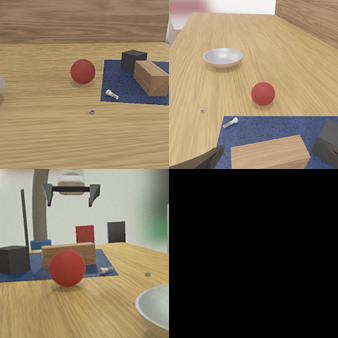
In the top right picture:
Prompt: Distance the end effector must still advance to draw even with the block at (271, 154)?
Response: 0.09 m

Prompt: You're looking through the wrist camera. How would you move to aim straight at the ball?
Response: 0.01 m left, then 0.04 m up

Prompt: To grab the nut, do I steer left or right?
Response: left

Prompt: From fingertips to the bolt, what's the distance?
Response: 0.21 m

Prompt: Compute the up-down displacement of the block at (271, 154) from the gripper's pointing axis in the tool frame.
Response: 0.05 m down

Prompt: Would you say the cube at (335, 139) is left or right of the gripper?
Response: right

Prompt: How much approach distance remains between the fingertips and the ball?
Response: 0.21 m

